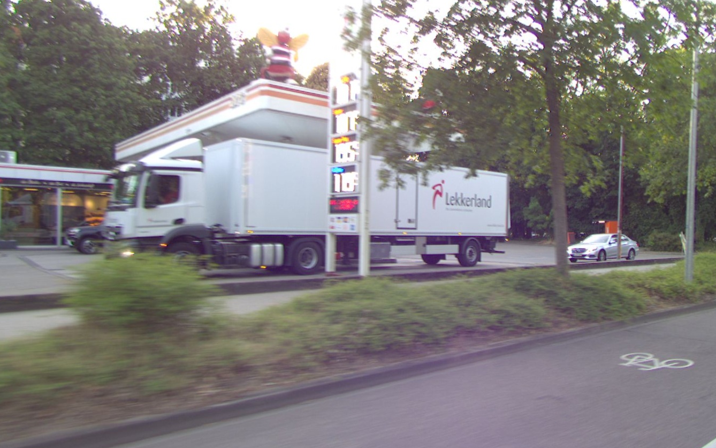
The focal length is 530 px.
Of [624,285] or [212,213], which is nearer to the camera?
[624,285]

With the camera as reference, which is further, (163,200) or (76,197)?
(76,197)

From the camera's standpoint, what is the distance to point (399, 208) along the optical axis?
18.1 meters

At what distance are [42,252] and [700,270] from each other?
27083 mm

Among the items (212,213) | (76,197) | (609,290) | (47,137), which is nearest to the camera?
(609,290)

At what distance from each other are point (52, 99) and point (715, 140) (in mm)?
41835

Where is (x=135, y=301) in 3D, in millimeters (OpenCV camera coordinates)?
(-2226, 749, 5499)

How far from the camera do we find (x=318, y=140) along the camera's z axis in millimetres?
18311

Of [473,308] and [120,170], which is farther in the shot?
[120,170]

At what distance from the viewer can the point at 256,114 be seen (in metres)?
15.9

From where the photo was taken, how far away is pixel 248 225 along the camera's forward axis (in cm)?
1481

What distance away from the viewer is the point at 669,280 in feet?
36.4

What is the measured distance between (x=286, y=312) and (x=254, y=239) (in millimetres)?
9393

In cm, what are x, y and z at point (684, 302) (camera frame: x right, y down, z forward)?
(677, 156, 1055)

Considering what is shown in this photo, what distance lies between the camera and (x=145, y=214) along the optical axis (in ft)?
43.9

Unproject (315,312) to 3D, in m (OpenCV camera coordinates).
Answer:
(-0.54, 1.09, 6.87)

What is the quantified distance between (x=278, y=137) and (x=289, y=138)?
77 cm

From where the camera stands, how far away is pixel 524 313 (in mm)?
7669

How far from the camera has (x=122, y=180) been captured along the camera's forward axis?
13.1 meters

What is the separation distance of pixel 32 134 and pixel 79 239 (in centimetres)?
1881

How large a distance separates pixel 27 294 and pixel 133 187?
5.03m

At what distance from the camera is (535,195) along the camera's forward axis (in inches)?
2022

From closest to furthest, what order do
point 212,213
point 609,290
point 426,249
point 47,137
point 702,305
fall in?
point 609,290 → point 702,305 → point 212,213 → point 426,249 → point 47,137
